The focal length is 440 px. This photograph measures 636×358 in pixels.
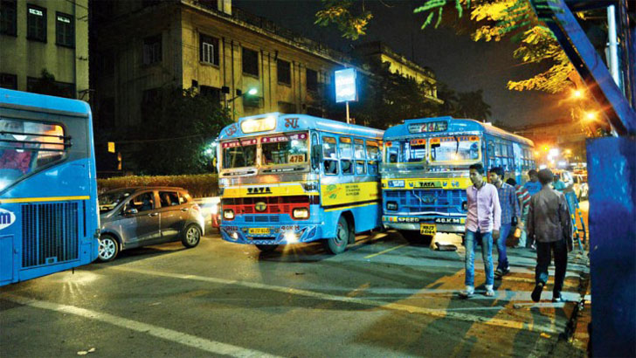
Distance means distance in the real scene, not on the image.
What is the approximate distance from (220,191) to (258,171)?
4.10 feet

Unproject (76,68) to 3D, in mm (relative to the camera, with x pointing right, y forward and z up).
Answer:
(-12751, 23078, 5834)

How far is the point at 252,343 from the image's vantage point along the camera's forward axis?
491cm

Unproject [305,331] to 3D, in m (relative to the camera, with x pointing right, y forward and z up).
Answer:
(-0.15, 5.27, -1.84)

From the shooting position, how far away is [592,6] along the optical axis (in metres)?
2.79

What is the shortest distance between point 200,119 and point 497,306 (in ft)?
64.5

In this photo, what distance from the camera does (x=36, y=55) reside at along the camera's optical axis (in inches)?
853

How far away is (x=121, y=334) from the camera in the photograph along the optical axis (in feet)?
17.3

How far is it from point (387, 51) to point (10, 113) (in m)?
42.9

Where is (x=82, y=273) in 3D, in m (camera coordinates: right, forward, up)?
(-4.84, 8.98, -1.95)

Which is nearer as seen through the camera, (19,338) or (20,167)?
(19,338)

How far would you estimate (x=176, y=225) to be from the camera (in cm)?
1167

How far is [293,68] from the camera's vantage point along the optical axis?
112 feet

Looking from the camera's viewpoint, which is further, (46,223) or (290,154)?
(290,154)

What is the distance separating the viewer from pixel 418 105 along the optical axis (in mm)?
36594

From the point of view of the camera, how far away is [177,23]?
25109 millimetres

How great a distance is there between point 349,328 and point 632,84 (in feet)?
12.9

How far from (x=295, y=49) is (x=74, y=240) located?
2908 cm

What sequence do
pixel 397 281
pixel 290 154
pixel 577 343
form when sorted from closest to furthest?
pixel 577 343 → pixel 397 281 → pixel 290 154

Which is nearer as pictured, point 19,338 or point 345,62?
point 19,338

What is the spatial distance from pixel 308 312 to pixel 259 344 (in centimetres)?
129

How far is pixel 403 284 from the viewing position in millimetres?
7492

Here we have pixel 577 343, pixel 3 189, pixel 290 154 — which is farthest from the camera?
pixel 290 154
